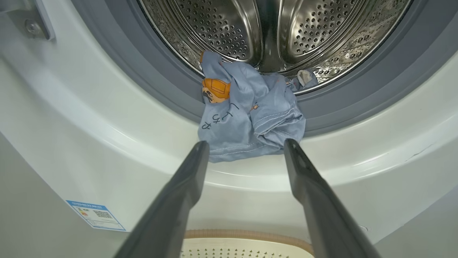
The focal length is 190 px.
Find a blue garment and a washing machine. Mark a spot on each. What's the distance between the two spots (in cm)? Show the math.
Blue garment: pixel (247, 124), depth: about 19.5 cm
Washing machine: pixel (395, 35), depth: about 18.7 cm
Offset across the image: about 17.2 cm
Depth offset = 19.5 - 18.7 = 0.8 cm
Straight-line distance = sqrt(offset across the image^2 + depth offset^2) = sqrt(17.2^2 + 0.8^2) = 17.2 cm
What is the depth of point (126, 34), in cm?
15.2
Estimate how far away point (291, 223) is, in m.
0.31
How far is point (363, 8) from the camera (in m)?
0.41
